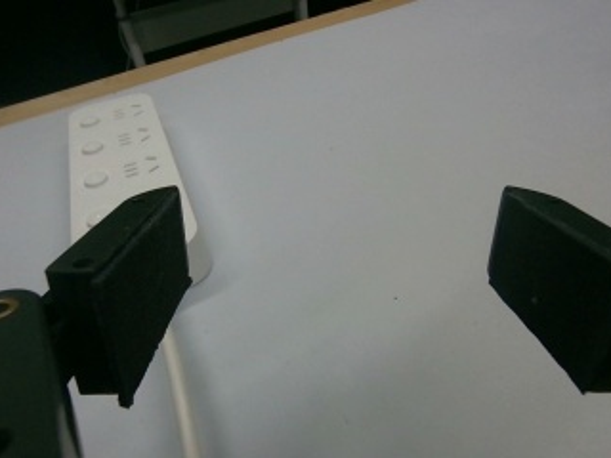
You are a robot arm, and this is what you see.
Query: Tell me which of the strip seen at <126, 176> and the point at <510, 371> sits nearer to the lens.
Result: The point at <510, 371>
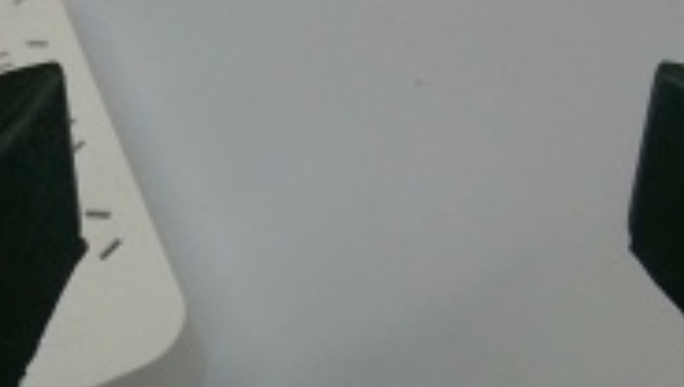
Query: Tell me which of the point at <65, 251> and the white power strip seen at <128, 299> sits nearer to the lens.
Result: The point at <65, 251>
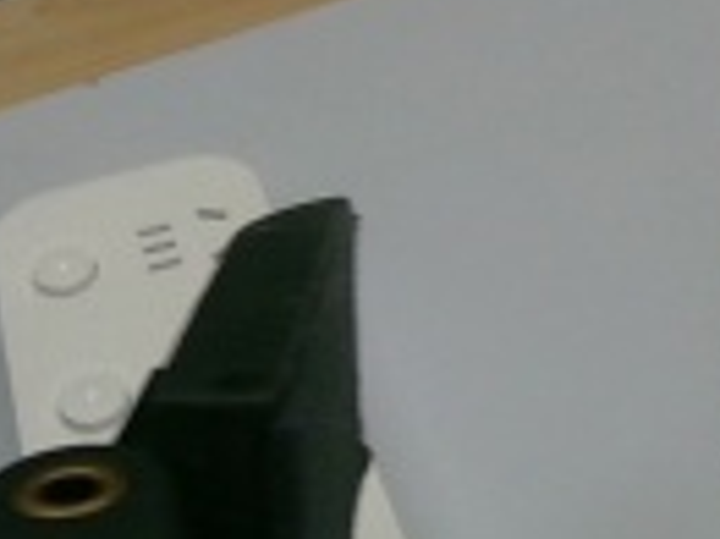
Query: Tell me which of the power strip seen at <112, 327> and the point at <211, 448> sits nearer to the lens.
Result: The point at <211, 448>
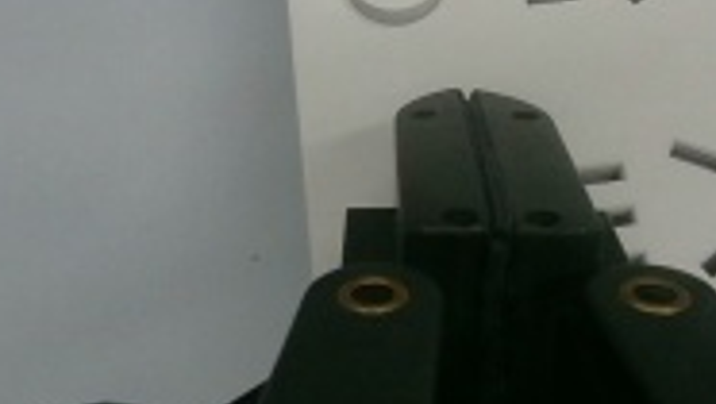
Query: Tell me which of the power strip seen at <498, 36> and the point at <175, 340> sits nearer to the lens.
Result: The power strip seen at <498, 36>
